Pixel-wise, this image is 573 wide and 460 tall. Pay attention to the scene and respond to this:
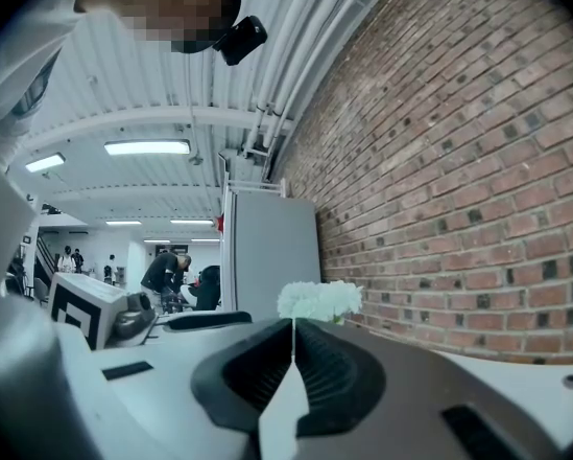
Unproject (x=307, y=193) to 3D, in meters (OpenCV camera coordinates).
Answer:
(0.168, -0.295, 1.264)

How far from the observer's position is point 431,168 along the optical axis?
1.262ft

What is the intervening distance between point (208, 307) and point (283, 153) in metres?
1.96

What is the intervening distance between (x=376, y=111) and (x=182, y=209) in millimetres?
4020

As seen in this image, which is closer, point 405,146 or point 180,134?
point 405,146

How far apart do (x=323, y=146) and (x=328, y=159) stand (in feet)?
0.47

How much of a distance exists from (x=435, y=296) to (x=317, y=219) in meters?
0.83

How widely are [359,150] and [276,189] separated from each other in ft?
3.62

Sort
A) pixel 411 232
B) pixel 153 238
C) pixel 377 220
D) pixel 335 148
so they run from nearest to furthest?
1. pixel 411 232
2. pixel 377 220
3. pixel 335 148
4. pixel 153 238

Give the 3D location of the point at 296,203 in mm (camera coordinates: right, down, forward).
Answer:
(64, -165, 969)

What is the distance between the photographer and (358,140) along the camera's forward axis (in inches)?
28.03

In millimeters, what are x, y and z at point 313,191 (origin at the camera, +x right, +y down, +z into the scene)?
(202, -288, 1161)

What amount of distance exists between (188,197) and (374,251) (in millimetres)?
3721

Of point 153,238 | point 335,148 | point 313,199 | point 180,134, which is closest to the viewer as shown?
point 335,148

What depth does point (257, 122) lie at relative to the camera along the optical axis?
143.7 centimetres

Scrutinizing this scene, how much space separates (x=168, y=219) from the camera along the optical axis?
337.6cm

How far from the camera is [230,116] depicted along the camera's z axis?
1572 mm

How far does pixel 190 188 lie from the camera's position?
3.10 m

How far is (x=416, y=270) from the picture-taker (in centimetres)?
42.9

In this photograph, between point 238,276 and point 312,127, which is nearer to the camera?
point 238,276

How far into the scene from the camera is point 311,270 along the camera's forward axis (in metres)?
0.89

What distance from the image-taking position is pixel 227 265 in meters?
0.74
